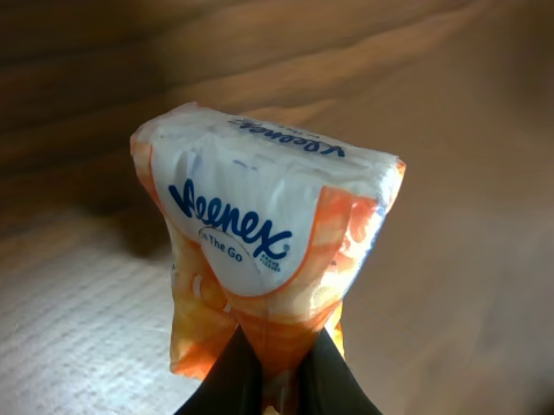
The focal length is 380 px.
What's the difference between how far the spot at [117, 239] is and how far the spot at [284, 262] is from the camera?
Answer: My estimate is 67 millimetres.
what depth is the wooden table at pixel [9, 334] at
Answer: 118 millimetres or so.
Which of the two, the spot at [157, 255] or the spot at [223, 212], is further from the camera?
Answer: That's the spot at [157, 255].
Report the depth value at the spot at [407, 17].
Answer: Its depth is about 199 millimetres.
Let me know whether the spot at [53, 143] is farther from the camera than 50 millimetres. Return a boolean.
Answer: True
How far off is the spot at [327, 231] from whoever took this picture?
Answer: About 64 millimetres from the camera.
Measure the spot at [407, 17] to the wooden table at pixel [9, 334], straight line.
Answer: They're about 226 millimetres apart.
